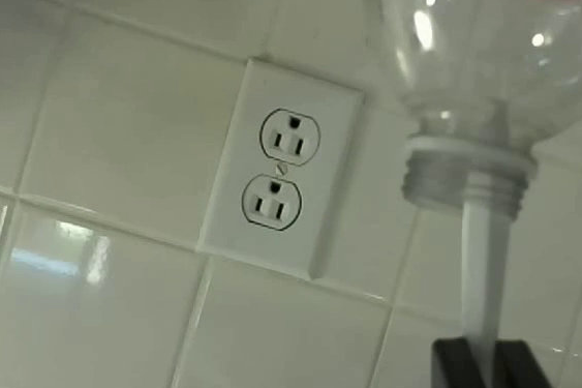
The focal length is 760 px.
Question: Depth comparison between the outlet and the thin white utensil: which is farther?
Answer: The outlet is more distant.

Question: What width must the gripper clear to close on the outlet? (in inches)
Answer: Around 2.8 in, I'd say.

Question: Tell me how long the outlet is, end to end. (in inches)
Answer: Estimated 4.4 in.

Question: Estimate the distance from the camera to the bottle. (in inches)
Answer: Maybe 6.0 in.

